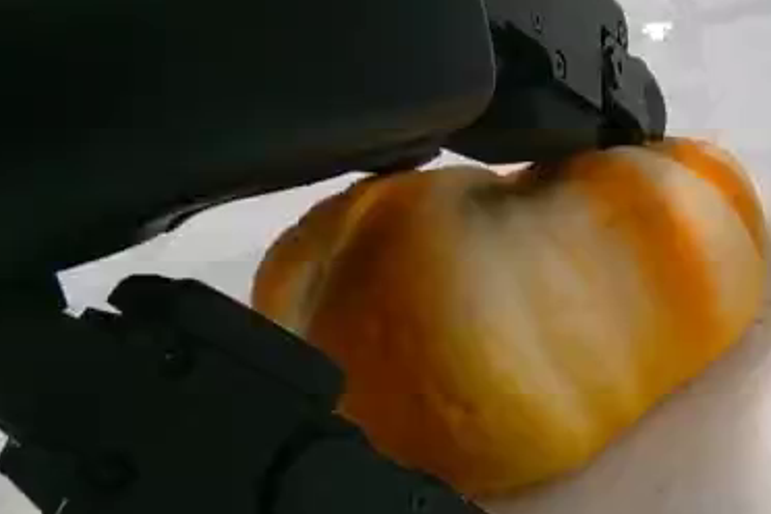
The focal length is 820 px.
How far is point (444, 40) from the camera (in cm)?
7.9
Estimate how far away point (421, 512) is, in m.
0.10
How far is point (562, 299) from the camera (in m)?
0.14
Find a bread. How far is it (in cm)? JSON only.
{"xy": [504, 318], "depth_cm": 13.2}
